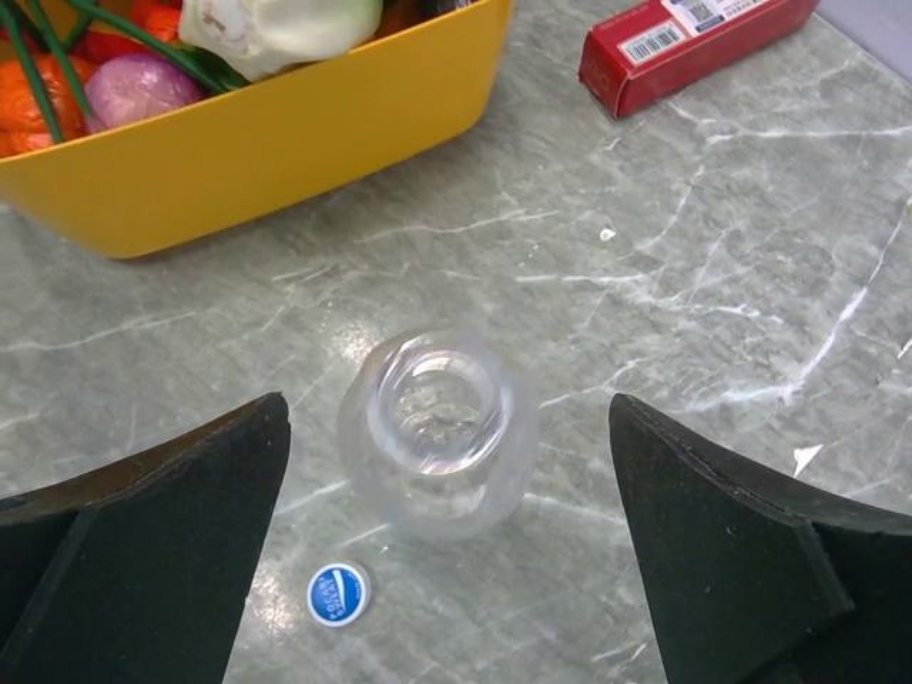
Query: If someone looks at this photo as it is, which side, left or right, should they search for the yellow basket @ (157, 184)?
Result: Left.
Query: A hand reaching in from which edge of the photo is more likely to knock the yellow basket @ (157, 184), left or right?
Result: Left.
